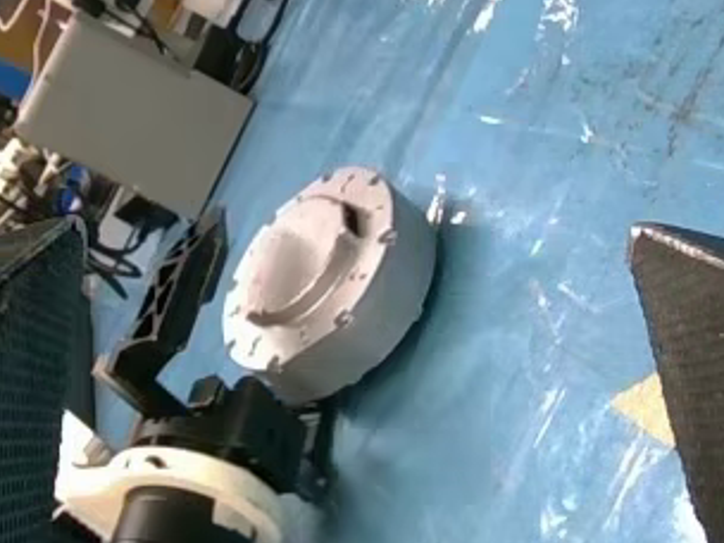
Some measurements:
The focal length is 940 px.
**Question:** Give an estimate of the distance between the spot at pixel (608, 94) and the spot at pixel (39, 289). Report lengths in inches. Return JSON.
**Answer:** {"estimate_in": 10.0}

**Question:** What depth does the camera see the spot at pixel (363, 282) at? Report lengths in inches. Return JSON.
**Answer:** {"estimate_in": 13.5}

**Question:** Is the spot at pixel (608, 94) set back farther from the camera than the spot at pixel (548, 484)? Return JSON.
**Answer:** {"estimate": true}

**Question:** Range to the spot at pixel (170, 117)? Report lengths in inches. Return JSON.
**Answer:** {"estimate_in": 31.1}

